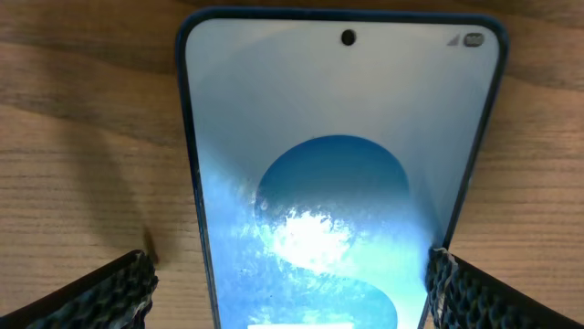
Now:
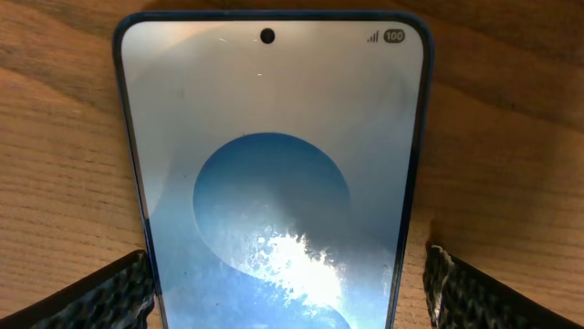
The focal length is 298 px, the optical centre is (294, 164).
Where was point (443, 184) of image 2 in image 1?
[494, 167]
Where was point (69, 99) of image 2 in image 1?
[124, 137]
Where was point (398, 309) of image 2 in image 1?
hidden
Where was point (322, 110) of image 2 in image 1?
[383, 117]
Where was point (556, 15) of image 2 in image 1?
out of view
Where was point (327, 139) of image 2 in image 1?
[388, 143]
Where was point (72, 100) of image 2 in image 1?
[127, 138]
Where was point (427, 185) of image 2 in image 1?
[479, 170]
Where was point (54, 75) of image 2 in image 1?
[106, 116]
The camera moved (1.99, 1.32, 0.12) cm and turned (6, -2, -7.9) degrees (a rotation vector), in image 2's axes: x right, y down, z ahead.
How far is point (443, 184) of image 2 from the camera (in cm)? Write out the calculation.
In image 1: (494, 167)
Lens distortion: small
Corrected for the turn = (494, 167) rotated by (-6, 2, 7.9) degrees = (507, 228)
Shift in x = 507 - 443 = 64 px
Pixels from centre = 507 - 294 = 213 px
Depth = (focal length × move right - pixels from centre × move ahead) / shift = (298 × 1.99 - 213 × 0.12) / 64 = (593.02 - 25.56) / 64 = 567.46 / 64 = 8.9 cm
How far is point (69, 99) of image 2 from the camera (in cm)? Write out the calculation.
In image 1: (124, 137)
Lens distortion: small
Corrected for the turn = (124, 137) rotated by (-6, 2, 7.9) degrees = (142, 147)
Shift in x = 142 - 69 = 73 px
Pixels from centre = 142 - 294 = -152 px
Depth = (focal length × move right - pixels from centre × move ahead) / shift = (298 × 1.99 - (-152) × 0.12) / 73 = (593.02 - (-18.24)) / 73 = 611.26 / 73 = 8.4 cm
